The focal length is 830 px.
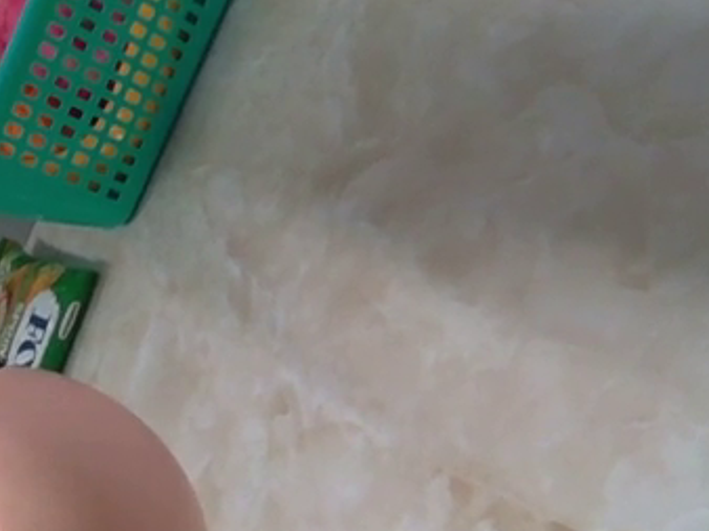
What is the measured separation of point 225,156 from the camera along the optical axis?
41.6cm

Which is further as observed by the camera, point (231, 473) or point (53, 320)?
point (53, 320)

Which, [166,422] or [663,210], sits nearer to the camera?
[663,210]

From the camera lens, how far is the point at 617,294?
0.23 meters

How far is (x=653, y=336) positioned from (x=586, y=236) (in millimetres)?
38

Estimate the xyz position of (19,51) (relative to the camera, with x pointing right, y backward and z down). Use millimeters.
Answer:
(-156, -380, -100)

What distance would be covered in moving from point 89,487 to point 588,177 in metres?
0.19

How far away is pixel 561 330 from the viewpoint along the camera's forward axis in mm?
236

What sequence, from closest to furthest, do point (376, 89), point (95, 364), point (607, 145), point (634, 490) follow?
point (634, 490)
point (607, 145)
point (376, 89)
point (95, 364)

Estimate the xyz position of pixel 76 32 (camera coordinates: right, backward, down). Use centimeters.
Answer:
(-13.8, -40.7, -11.6)

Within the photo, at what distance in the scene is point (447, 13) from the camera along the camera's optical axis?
1.060ft

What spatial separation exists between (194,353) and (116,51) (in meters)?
0.17

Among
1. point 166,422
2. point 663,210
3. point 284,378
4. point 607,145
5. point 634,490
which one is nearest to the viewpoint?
point 634,490

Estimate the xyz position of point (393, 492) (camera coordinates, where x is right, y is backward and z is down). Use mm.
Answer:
(12, -259, 72)

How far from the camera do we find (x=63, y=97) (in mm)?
413

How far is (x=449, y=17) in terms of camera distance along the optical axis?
322 millimetres

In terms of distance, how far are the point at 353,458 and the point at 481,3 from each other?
0.17m

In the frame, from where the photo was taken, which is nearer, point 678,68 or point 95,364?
point 678,68

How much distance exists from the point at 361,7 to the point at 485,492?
22.6 cm

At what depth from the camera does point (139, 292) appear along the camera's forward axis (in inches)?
17.17

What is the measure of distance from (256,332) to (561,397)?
0.15 metres

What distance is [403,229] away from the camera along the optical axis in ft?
0.98

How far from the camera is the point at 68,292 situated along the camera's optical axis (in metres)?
0.47
